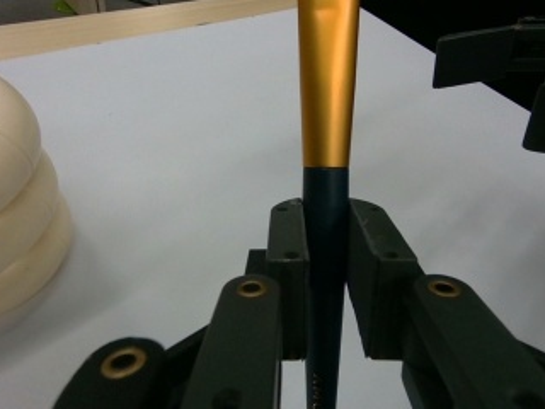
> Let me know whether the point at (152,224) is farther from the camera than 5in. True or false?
True.
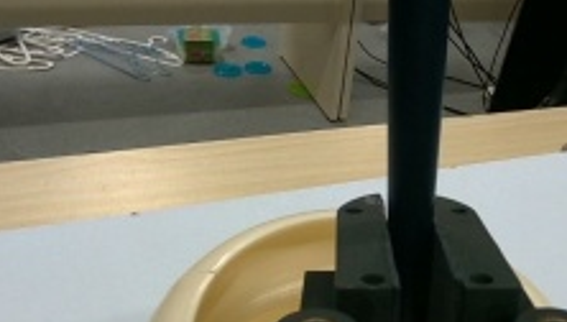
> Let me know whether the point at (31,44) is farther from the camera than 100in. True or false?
False.
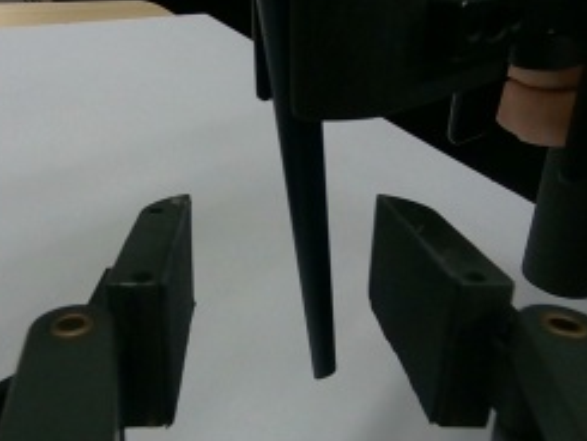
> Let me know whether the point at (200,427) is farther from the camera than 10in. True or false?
False.
